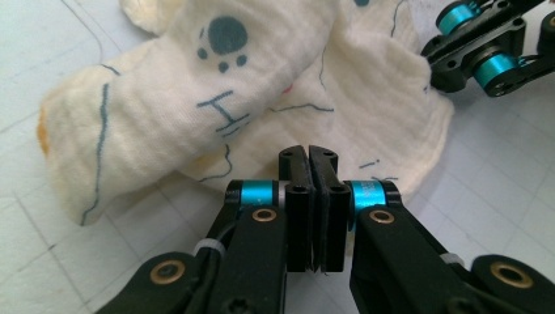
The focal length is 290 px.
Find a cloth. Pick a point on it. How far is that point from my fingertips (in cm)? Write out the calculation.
Where the fingertips would meet: at (301, 175), depth ≈ 11.4 cm
Cloth: at (262, 76), depth ≈ 8.6 cm
Forward = object depth - fingertip depth = 8.6 - 11.4 = -2.8 cm
Right of the fingertips ≈ -1.4 cm
Down from the fingertips ≈ -3.2 cm
Total distance = √(forward² + right² + down²) = √((-2.8)² + (-1.4)² + (-3.2)²) = 4.5 cm
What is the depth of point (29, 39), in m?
0.139
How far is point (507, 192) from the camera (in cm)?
12.8
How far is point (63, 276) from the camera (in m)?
0.094
